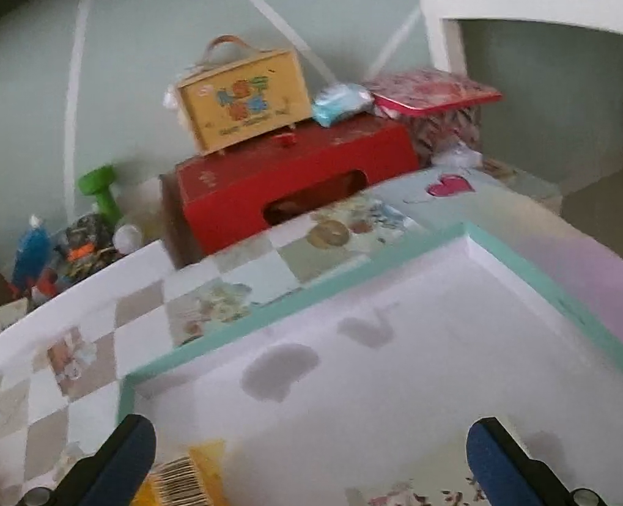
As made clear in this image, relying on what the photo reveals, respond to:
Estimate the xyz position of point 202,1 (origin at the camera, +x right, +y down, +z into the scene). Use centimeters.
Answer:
(-18.7, -45.3, 53.8)

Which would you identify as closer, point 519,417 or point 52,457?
point 519,417

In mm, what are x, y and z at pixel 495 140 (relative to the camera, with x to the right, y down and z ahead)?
(487, -315, 895)

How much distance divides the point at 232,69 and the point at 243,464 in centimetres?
53.8

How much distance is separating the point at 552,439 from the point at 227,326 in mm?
218

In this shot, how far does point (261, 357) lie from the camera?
259 mm

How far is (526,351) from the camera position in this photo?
0.647 feet

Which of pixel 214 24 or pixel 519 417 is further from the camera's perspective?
pixel 214 24

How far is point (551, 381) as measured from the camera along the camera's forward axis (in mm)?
174

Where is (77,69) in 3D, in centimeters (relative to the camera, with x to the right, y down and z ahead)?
(-40.0, -33.8, 50.9)

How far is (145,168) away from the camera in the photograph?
2.091 feet

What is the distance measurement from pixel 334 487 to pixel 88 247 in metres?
0.56

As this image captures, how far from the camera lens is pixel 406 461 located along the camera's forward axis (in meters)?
0.17

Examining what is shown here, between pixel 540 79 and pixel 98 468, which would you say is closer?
pixel 98 468

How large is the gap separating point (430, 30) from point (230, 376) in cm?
71.7

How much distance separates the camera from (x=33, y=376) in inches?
12.06

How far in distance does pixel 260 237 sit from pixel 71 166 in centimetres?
45.1

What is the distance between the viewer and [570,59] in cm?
85.1

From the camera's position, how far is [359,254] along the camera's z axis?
329 mm

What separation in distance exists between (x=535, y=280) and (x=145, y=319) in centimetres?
33.1

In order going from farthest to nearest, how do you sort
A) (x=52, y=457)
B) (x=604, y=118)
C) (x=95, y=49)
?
(x=604, y=118)
(x=95, y=49)
(x=52, y=457)

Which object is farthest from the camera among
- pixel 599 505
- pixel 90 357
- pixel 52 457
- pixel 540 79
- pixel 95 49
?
pixel 540 79

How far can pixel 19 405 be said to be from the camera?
0.28 metres
